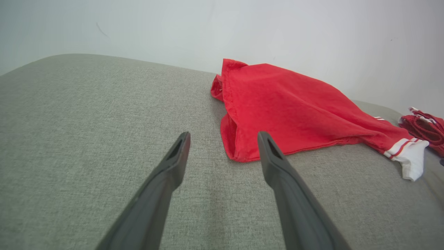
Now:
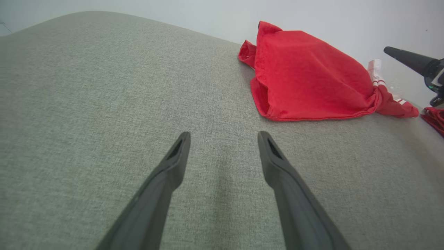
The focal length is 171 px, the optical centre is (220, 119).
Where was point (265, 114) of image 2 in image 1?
[233, 156]
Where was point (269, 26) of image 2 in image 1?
[233, 62]
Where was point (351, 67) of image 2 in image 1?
[322, 90]
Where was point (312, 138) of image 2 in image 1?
hidden
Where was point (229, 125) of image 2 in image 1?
[195, 176]
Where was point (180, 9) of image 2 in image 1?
[153, 41]
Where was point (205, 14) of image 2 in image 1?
[178, 43]
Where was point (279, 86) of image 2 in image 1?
[249, 121]
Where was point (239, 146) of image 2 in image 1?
[206, 202]
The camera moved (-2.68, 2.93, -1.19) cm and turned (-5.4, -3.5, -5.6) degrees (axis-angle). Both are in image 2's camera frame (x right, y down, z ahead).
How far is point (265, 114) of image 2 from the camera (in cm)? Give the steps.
Match in image 1: (233, 156)
Lens distortion: small
Corrected for the turn = (233, 156) rotated by (5.4, 3.5, 5.6) degrees = (240, 141)
Parallax in y = 141 - 114 = 27 px
Pixels from centre = 141 - 119 = 22 px
Depth = (focal length × move down - pixels from centre × move ahead) / parallax = (171 × 2.93 - 22 × (-1.19)) / 27 = (501.03 - (-26.18)) / 27 = 527.21 / 27 = 19.5 cm
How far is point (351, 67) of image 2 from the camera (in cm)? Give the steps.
Match in image 1: (322, 90)
Lens distortion: too large to triangulate
Depth by eye ≈ 26.3 cm
